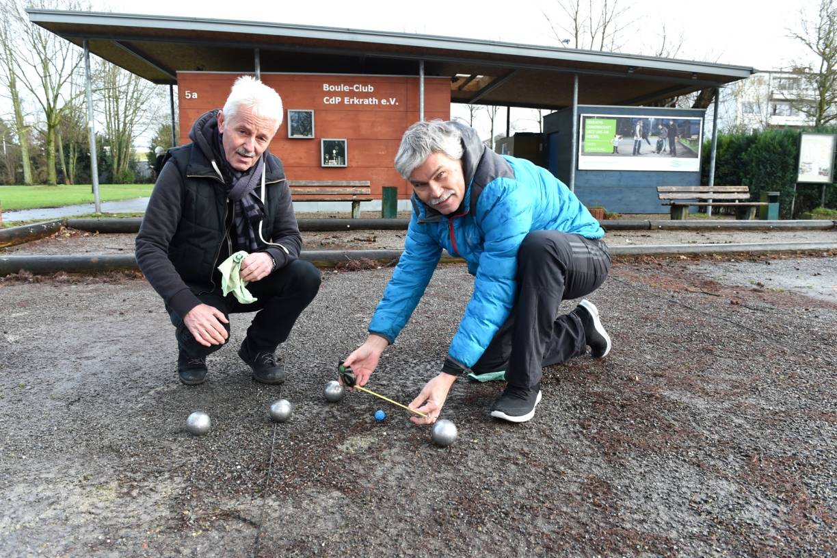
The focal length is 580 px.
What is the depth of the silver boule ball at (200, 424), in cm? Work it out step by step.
Endpoints: (185, 423), (211, 423)
Real size ≈ 10.9 cm
Size in pixels = 211 - 185 = 26 px
Depth = focal length · real size / size in pixels = 580 · 10.9 / 26 = 243.2 cm
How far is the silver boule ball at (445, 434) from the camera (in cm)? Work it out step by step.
Endpoints: (444, 419), (444, 446)
Real size ≈ 11.1 cm
Size in pixels = 446 - 419 = 27 px
Depth = focal length · real size / size in pixels = 580 · 11.1 / 27 = 238.4 cm
